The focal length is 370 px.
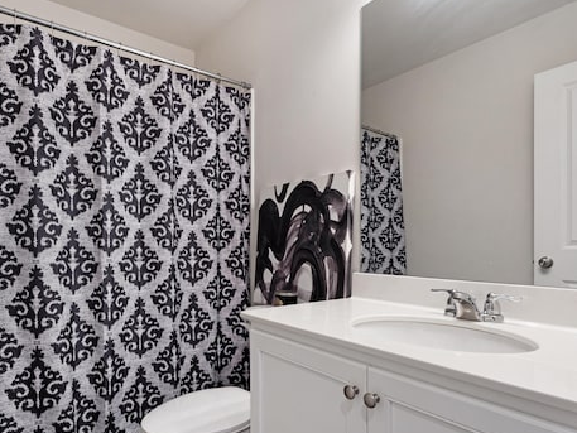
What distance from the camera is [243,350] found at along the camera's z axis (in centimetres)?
197

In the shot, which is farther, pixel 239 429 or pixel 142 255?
pixel 142 255

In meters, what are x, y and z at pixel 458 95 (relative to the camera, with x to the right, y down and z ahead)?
(0.56, -0.40, 1.28)

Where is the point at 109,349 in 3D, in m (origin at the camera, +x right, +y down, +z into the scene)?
(-0.78, 0.58, 1.54)

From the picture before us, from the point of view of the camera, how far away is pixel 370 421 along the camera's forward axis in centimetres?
80

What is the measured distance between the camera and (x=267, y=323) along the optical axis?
108 cm

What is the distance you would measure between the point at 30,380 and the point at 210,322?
0.79 meters

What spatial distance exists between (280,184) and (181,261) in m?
0.63

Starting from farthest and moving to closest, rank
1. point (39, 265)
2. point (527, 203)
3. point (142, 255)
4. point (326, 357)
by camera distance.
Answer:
1. point (142, 255)
2. point (39, 265)
3. point (527, 203)
4. point (326, 357)

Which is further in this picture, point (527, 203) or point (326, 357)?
point (527, 203)

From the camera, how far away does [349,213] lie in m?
1.53

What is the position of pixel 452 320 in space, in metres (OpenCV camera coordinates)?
(0.48, 0.31, 1.10)

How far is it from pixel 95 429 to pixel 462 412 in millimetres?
1537

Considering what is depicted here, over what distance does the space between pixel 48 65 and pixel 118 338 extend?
1180mm

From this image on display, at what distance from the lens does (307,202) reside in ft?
5.58

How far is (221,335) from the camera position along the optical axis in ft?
6.22

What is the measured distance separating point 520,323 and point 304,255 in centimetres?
86

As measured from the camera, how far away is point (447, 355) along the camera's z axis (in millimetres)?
738

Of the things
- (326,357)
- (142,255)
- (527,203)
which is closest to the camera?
(326,357)

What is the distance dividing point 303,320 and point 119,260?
0.96 m

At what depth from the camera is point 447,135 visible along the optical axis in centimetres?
131

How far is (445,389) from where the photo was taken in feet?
2.26

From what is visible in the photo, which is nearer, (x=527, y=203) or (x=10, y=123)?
(x=527, y=203)
